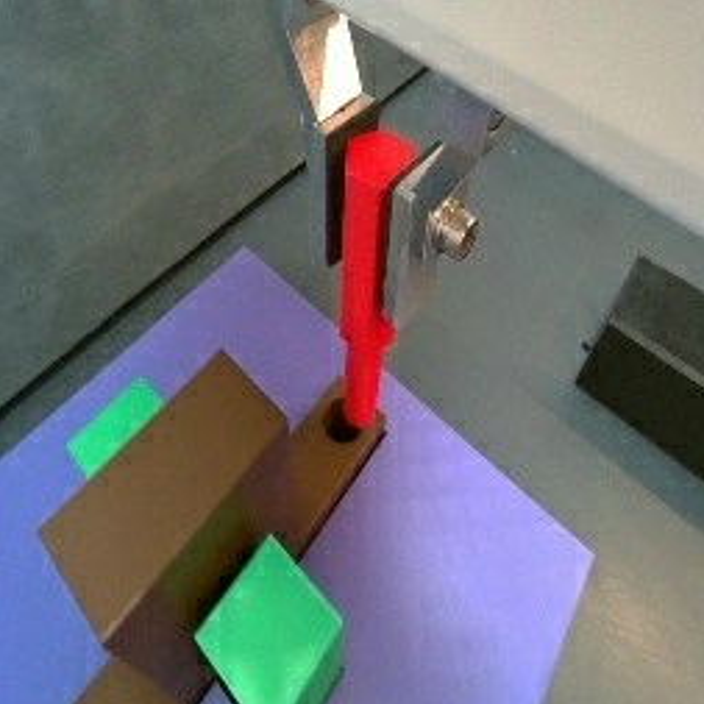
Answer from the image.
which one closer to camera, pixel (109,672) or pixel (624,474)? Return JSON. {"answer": "pixel (109,672)"}
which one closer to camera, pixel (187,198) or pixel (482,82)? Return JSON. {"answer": "pixel (482,82)"}
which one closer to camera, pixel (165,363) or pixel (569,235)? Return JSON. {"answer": "pixel (165,363)"}
